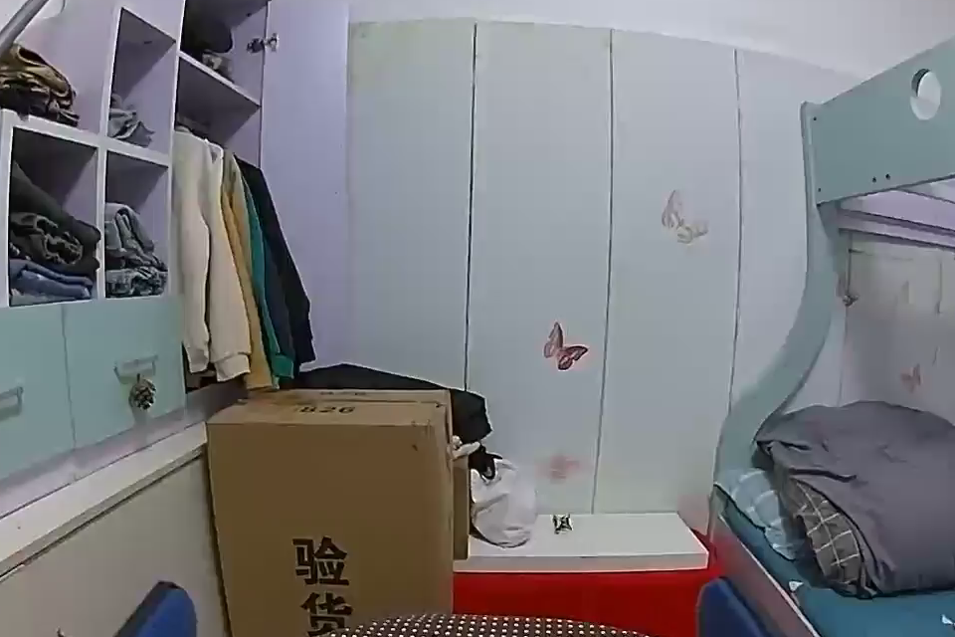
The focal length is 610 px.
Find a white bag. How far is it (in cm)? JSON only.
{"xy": [507, 503], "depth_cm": 157.0}
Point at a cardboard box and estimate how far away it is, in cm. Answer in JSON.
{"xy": [330, 490], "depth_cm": 108.8}
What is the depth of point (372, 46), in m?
1.586
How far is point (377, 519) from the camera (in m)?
1.096
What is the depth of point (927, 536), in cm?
102.7
